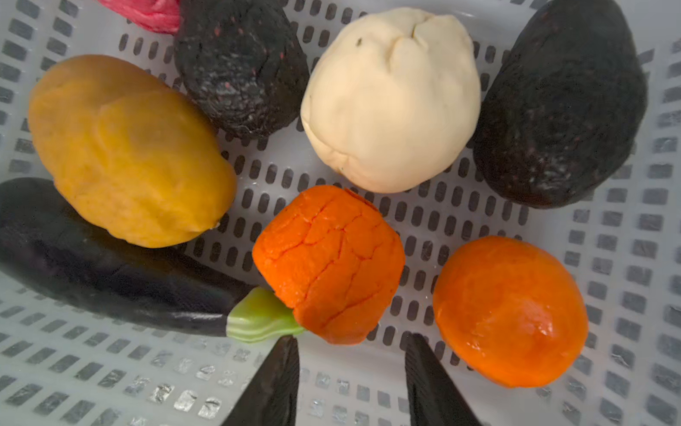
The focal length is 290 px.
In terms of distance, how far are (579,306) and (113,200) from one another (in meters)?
0.190

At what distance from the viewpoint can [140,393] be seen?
0.124 metres

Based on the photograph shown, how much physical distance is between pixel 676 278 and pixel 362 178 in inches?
4.86

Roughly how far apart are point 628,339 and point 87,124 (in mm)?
229

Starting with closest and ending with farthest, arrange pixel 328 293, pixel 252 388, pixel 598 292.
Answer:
pixel 252 388, pixel 328 293, pixel 598 292

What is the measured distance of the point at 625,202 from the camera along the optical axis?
0.127 meters

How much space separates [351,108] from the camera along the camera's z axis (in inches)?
3.89

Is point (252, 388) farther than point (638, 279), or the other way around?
point (638, 279)

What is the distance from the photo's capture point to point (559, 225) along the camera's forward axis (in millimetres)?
155

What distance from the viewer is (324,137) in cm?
10.7

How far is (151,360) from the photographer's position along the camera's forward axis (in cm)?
13.8

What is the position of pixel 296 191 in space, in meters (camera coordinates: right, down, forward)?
(-0.024, -0.012, 0.164)

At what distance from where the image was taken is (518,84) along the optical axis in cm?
10.9

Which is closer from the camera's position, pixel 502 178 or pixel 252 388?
pixel 252 388

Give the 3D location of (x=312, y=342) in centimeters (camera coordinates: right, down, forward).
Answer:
(-1.5, 6.6, 16.5)

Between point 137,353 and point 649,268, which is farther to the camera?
point 137,353

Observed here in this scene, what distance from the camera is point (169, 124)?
12.1 centimetres

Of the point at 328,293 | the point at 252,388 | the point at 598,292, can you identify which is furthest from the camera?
the point at 598,292

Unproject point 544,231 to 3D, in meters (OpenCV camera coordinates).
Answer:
(0.113, 0.009, 0.156)

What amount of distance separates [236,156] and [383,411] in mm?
145

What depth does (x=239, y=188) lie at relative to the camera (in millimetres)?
166

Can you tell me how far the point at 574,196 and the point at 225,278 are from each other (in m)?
0.161

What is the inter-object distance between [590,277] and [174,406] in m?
0.192
